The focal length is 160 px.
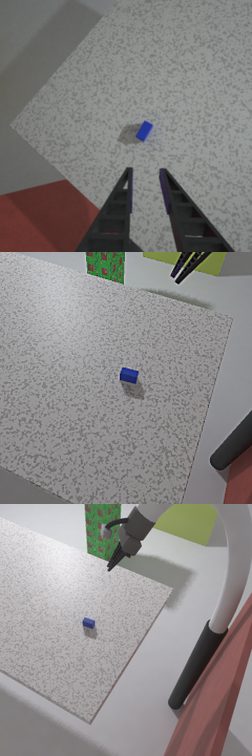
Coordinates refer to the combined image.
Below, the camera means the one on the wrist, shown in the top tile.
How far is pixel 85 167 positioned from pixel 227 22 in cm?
53.9

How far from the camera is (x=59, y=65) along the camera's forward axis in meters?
1.406

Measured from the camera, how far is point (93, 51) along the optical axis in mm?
462

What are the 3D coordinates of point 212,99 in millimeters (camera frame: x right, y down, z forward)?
(216, -64, 382)

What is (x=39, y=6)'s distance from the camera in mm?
1581

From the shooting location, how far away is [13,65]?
147.9 cm

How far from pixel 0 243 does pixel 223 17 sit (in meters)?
0.910

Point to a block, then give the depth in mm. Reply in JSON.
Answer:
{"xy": [144, 130], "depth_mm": 362}

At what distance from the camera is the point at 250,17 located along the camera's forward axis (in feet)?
1.348

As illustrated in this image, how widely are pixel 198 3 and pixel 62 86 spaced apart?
1.491ft

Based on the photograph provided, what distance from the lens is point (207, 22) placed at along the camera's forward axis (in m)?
0.427

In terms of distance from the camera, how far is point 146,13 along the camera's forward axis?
1.515 ft

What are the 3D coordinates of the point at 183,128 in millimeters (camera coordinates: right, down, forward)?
(142, 7, 379)

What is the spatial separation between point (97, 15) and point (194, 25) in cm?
133.9

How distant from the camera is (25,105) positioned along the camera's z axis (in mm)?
1373
